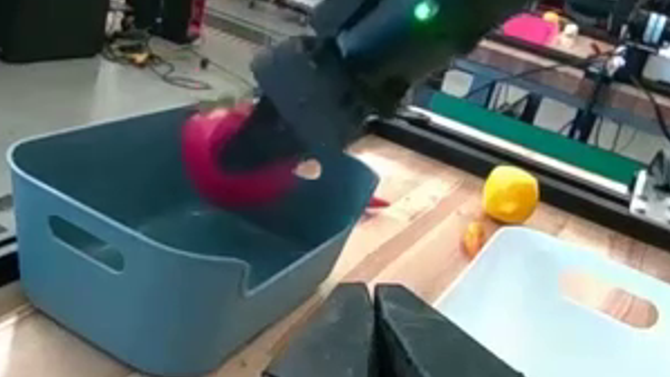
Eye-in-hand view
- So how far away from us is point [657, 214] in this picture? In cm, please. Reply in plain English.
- Point [657, 214] has a depth from the camera of 74.1 cm.
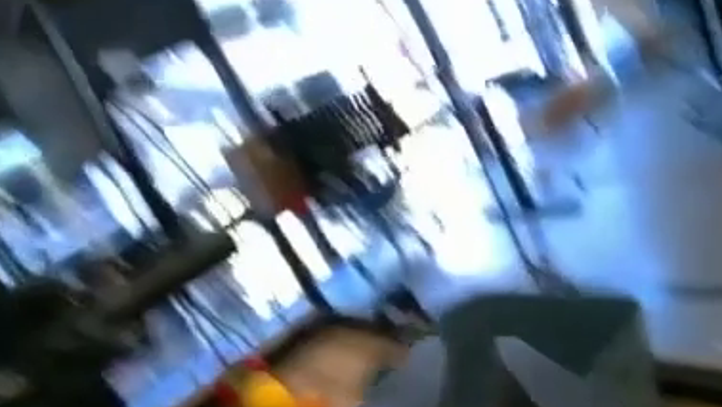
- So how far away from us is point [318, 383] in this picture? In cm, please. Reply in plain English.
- Point [318, 383] has a depth from the camera of 70.5 cm.
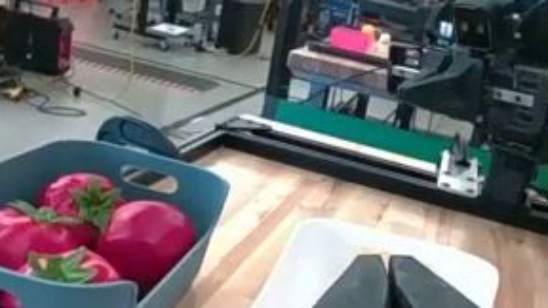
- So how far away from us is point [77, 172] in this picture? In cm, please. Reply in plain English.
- Point [77, 172] has a depth from the camera of 49.8 cm.
